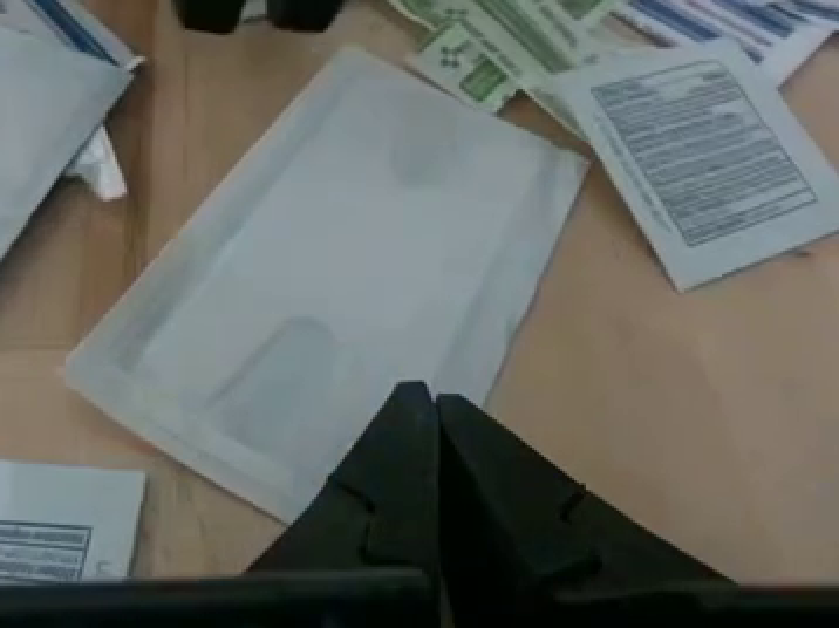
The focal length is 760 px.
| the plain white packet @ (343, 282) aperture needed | 6 centimeters |
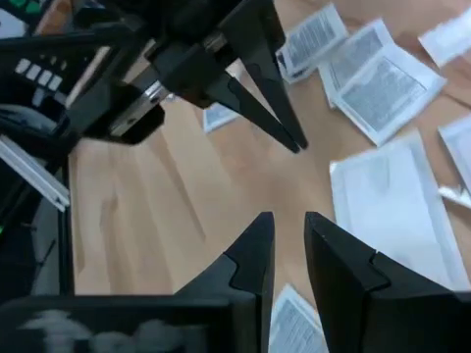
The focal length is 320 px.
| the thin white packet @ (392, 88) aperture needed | 5 centimeters |
